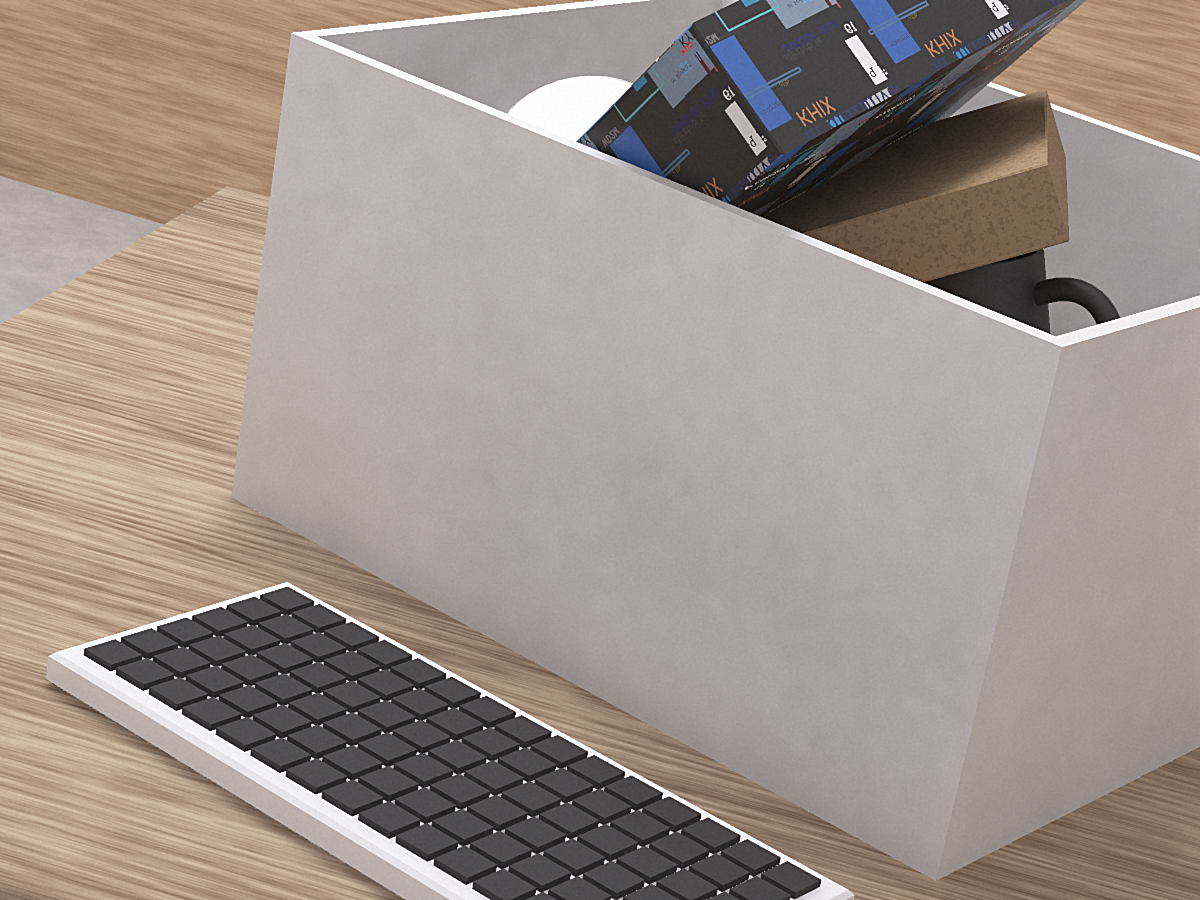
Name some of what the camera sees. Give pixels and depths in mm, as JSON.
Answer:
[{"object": "keyboard", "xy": [409, 763], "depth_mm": 1125}]

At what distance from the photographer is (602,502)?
48.03 inches

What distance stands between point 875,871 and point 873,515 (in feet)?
0.449

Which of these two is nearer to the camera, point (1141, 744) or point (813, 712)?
point (813, 712)

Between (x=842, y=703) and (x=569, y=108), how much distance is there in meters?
0.327

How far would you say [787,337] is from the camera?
44.97 inches

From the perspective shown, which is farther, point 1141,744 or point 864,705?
point 1141,744

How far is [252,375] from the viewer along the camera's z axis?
1.345 meters

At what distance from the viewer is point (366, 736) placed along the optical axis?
3.744 feet

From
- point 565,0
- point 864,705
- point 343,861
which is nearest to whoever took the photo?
point 343,861

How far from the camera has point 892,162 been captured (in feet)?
4.222

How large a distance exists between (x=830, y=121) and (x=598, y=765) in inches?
10.37

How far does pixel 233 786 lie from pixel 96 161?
349.5 centimetres

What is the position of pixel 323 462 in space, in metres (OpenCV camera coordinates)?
(-0.123, 0.006, 1.325)

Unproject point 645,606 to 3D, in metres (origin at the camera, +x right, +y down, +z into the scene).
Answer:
(0.019, 0.064, 1.215)

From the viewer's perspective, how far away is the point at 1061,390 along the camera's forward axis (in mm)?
1075

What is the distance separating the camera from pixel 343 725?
1144 millimetres

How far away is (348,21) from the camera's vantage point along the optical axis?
4279 millimetres
